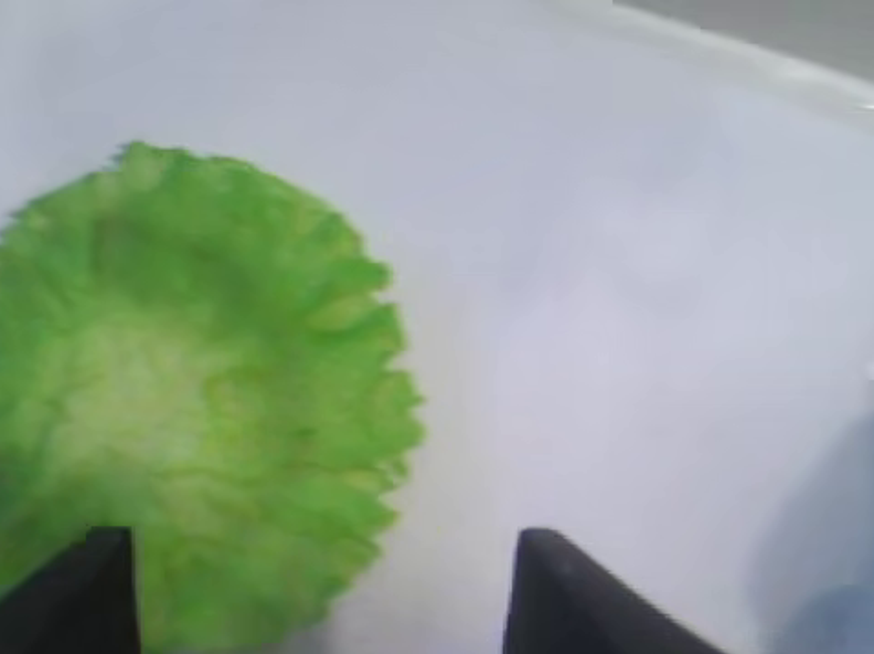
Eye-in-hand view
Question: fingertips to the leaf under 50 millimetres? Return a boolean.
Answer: False

